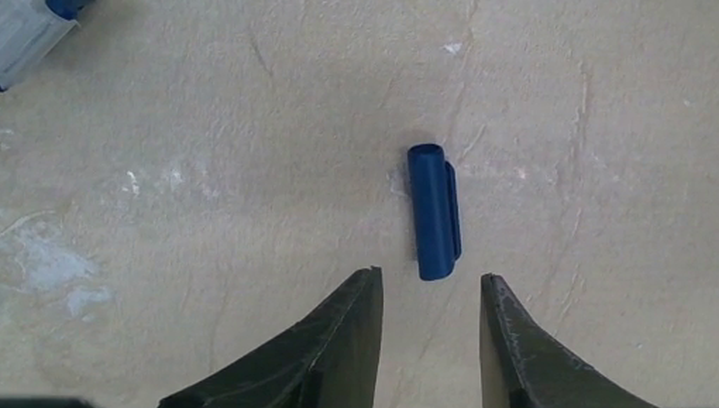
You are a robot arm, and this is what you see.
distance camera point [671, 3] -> Approx. 168 mm.
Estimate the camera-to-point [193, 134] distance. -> Approx. 180 mm.
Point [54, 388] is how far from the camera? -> Approx. 212 mm.
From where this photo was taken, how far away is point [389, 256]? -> Approx. 197 mm.
